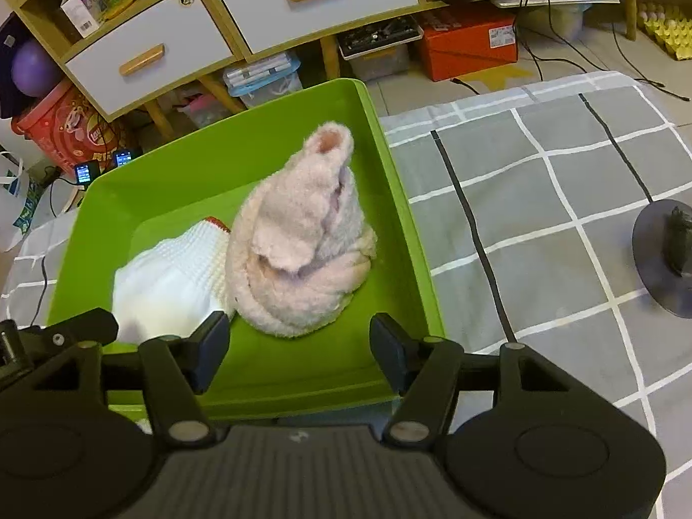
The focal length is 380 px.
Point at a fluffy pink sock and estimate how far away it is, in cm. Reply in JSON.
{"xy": [301, 250], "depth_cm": 16.7}
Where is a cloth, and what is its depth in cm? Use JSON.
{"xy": [547, 195], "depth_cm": 20.8}
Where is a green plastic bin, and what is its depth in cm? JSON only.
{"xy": [404, 237], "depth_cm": 16.4}
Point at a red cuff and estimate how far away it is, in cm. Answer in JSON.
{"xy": [216, 222], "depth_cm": 24.5}
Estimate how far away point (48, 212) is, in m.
1.118
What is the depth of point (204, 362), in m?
0.102
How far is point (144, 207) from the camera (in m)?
0.333
